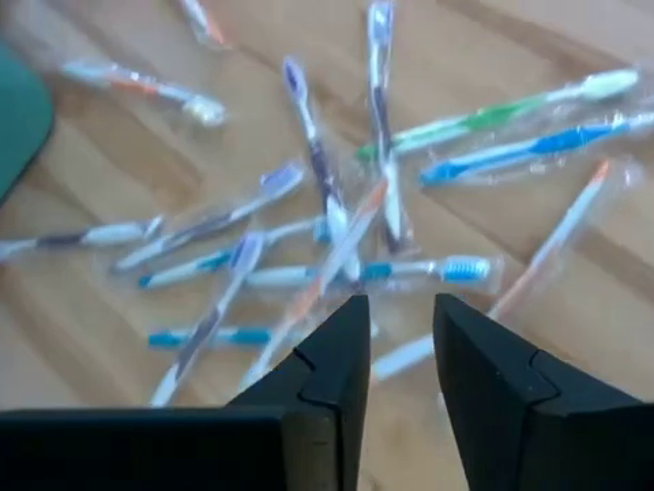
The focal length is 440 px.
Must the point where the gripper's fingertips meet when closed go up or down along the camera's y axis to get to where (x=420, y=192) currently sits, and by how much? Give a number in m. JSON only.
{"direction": "up", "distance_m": 0.054}

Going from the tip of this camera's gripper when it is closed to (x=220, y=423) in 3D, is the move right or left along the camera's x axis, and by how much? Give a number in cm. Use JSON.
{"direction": "left", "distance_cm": 2.9}

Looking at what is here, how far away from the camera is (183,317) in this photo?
1.164 ft

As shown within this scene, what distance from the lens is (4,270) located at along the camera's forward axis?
421 millimetres

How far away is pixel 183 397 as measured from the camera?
34.8 centimetres

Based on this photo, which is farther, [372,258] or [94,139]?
[94,139]

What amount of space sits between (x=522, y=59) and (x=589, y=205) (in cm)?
10.9

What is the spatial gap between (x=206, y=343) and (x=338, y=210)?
14.1 centimetres

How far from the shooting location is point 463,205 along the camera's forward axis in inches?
11.45

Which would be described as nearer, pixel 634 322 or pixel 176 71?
pixel 634 322

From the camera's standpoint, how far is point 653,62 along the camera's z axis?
260 mm

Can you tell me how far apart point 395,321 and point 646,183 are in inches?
7.10

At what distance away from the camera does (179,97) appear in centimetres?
37.2

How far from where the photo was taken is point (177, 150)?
14.71 inches

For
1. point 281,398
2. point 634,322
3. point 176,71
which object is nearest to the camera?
point 281,398

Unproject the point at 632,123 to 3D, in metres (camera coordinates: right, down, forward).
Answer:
(0.185, -0.074, 0.249)

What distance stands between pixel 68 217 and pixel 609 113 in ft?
1.40

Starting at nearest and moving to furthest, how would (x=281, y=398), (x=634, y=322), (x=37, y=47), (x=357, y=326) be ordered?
(x=281, y=398) < (x=357, y=326) < (x=634, y=322) < (x=37, y=47)

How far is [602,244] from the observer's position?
260 mm

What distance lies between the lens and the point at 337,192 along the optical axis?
1.012ft

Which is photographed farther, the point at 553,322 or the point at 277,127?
the point at 277,127

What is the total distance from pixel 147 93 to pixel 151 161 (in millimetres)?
60

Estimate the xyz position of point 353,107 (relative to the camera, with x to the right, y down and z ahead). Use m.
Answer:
(0.020, -0.102, 0.326)

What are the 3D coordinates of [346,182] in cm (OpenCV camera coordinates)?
(1.5, -4.5, 31.4)

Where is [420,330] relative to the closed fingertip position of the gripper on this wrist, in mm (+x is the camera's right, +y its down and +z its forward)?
(42, 39, 185)

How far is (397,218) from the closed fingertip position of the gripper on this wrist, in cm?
18.7
